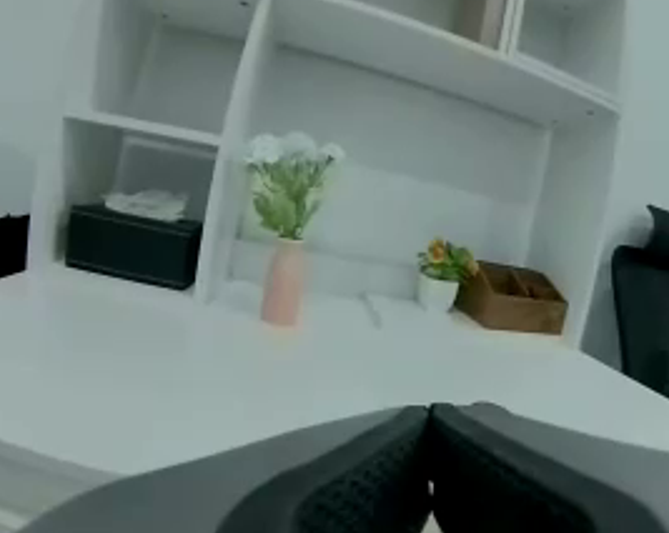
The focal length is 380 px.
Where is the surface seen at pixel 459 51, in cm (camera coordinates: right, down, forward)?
(20.1, -37.1, 55.8)

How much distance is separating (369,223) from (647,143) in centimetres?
88.2

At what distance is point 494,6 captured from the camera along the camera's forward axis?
0.53 meters

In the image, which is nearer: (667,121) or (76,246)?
(76,246)

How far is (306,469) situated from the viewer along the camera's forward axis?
0.08m

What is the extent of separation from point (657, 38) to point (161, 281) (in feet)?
4.82

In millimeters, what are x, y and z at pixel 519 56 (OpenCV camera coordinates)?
(311, -371, 544)

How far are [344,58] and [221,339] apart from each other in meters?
0.61

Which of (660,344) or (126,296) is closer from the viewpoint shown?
(126,296)

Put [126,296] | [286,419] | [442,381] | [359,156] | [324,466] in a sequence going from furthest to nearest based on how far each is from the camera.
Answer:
[359,156] > [126,296] > [442,381] > [286,419] > [324,466]

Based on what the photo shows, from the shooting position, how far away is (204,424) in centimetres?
30.7

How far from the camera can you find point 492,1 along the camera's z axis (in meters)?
0.53

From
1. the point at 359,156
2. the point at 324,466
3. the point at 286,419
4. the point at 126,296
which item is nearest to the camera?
the point at 324,466

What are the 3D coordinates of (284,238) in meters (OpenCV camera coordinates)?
(-0.075, -0.041, 0.574)

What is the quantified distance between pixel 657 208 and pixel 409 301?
2.562 ft

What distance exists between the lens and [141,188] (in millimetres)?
771

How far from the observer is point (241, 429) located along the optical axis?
31.0cm

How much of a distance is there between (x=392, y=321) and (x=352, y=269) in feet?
0.63

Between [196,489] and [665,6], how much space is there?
1558 millimetres

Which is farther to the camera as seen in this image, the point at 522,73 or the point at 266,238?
the point at 266,238

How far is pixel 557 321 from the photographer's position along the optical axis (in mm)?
695

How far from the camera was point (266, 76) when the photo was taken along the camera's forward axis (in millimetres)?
698

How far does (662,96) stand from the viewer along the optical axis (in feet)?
2.66
